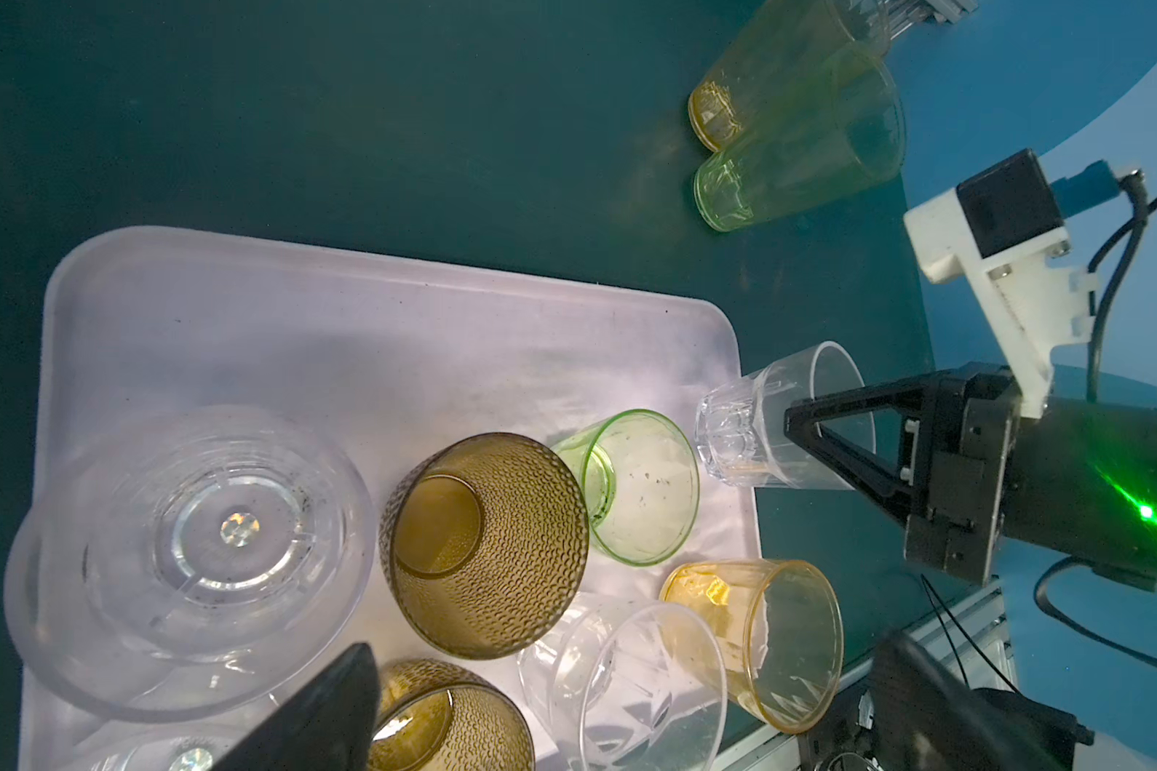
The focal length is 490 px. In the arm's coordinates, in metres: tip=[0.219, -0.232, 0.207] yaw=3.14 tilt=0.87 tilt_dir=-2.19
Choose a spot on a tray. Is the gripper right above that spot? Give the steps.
Tray: at (406, 354)
Going straight down, the gripper lands at: (403, 559)
Gap right in the picture: about -0.006 m
Gap up in the picture: about 0.096 m
Picture right, in the arm's axes = (cos(yaw), sin(yaw)) = (cos(3.14), sin(3.14)) = (-1.000, 0.002)
Picture up, in the arm's axes = (-sin(yaw), cos(yaw)) = (-0.002, -1.000)
Move = gap right * picture right + gap up * picture up = -0.006 * (-1.000, 0.002) + 0.096 * (-0.002, -1.000) = (0.006, -0.096) m
New position = tip + move = (0.219, -0.232) + (0.006, -0.096) = (0.225, -0.328) m
Distance to move = sqrt(0.006^2 + (-0.096)^2) = 0.096 m
Lined up (within 0.02 m)? 0.096 >= 0.02, so no
